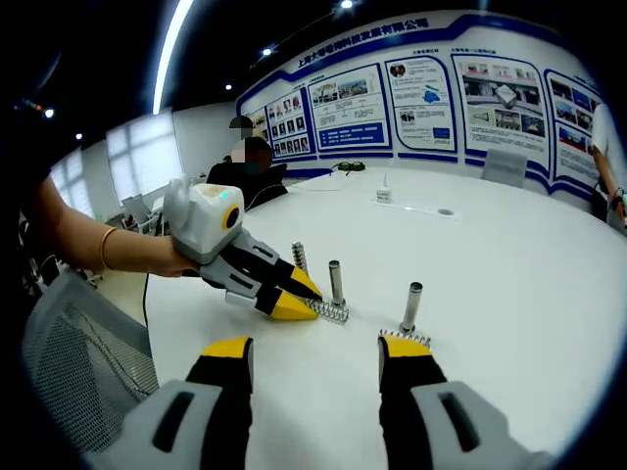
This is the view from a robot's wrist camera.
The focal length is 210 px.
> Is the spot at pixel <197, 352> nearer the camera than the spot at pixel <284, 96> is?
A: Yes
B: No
A: Yes
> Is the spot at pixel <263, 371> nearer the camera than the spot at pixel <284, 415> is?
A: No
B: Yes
A: No
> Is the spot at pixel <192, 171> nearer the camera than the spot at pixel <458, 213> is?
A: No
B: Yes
A: No
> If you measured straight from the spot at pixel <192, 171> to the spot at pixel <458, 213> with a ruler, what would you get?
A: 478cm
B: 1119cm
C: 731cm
A: 478cm
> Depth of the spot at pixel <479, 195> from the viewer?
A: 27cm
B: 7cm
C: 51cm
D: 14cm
C: 51cm
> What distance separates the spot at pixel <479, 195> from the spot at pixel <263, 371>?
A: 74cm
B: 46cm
A: 74cm
